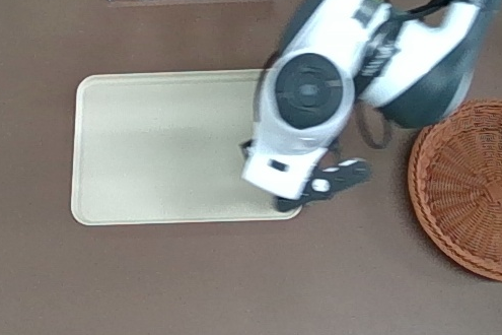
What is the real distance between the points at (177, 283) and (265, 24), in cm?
48.5
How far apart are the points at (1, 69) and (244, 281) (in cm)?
57.5
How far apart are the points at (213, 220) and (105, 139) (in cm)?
23.3
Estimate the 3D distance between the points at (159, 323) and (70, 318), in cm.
14.0
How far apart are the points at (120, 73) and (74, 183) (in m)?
0.213
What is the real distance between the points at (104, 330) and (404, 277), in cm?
47.4
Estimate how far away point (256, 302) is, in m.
1.022
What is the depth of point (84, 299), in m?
1.031
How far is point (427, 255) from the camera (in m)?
1.033
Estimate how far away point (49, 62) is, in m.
1.193
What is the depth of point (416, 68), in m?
0.621
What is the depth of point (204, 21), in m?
1.210
